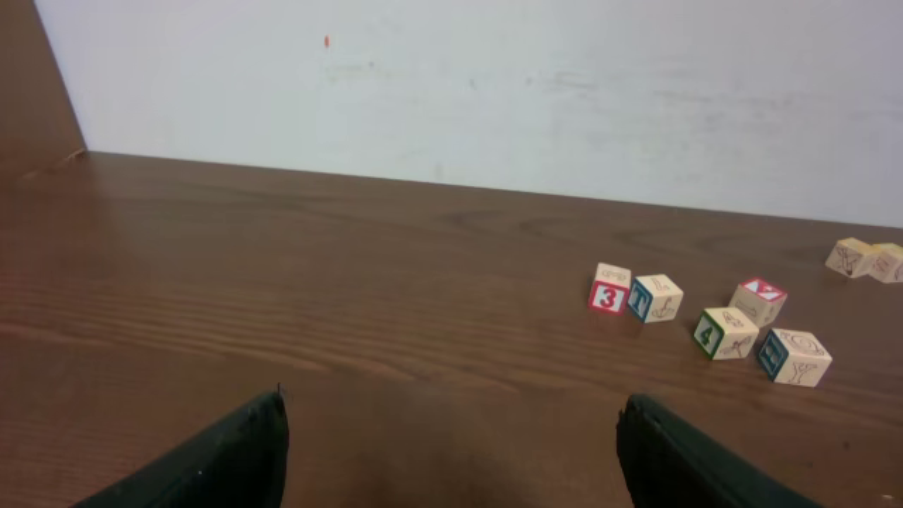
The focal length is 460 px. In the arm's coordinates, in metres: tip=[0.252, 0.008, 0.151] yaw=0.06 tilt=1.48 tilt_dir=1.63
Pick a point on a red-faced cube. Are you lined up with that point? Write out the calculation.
Red-faced cube: at (610, 291)
Spot straight below the gripper: below the image
Error right in the image: about 0.145 m
Error up in the image: about 0.255 m
Image right, in the arm's axes = (cos(yaw), sin(yaw)) = (cos(0.06), sin(0.06)) = (0.998, 0.060)
Image up, in the arm's axes = (-sin(yaw), cos(yaw)) = (-0.060, 0.998)
Move = error right * image right + error up * image up = 0.145 * (0.998, 0.060) + 0.255 * (-0.060, 0.998) = (0.129, 0.263) m
New position = tip + move = (0.252, 0.008) + (0.129, 0.263) = (0.381, 0.271) m
Distance to move = sqrt(0.129^2 + 0.263^2) = 0.293 m
Lined up (within 0.02 m)? 0.293 >= 0.02, so no
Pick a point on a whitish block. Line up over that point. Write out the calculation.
Whitish block: at (795, 359)
Spot straight below the gripper: below the image
Error right in the image: about 0.257 m
Error up in the image: about 0.179 m
Image right, in the arm's axes = (cos(yaw), sin(yaw)) = (cos(0.06), sin(0.06)) = (0.998, 0.060)
Image up, in the arm's axes = (-sin(yaw), cos(yaw)) = (-0.060, 0.998)
Move = error right * image right + error up * image up = 0.257 * (0.998, 0.060) + 0.179 * (-0.060, 0.998) = (0.246, 0.194) m
New position = tip + move = (0.252, 0.008) + (0.246, 0.194) = (0.498, 0.202) m
Distance to move = sqrt(0.246^2 + 0.194^2) = 0.313 m
Lined up before moving (within 0.02 m)? 0.313 >= 0.02, so no
